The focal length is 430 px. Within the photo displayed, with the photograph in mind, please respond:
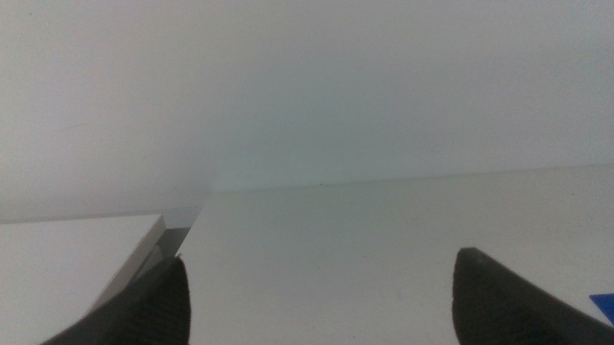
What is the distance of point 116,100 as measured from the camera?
62.7 cm

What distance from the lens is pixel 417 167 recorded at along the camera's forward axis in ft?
2.151

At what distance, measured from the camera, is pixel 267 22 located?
22.73 inches

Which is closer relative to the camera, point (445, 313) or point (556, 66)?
point (445, 313)

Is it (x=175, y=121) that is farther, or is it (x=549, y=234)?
(x=175, y=121)

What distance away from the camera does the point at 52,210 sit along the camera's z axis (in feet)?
2.316

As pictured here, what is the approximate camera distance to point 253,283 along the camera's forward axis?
1.492 feet

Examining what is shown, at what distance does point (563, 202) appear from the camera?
0.543m

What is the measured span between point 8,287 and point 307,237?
343 millimetres

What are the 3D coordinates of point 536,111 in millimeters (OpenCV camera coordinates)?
(317, -89, 616)

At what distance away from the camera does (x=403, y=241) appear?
49.8 cm

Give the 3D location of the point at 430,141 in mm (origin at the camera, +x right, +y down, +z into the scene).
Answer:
(174, -49, 638)

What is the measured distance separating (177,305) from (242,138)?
549 mm

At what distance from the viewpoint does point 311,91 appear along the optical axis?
0.613 meters

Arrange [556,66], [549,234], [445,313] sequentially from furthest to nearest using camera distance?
[556,66] > [549,234] > [445,313]

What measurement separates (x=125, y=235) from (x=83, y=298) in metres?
0.133

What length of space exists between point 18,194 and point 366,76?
576 mm
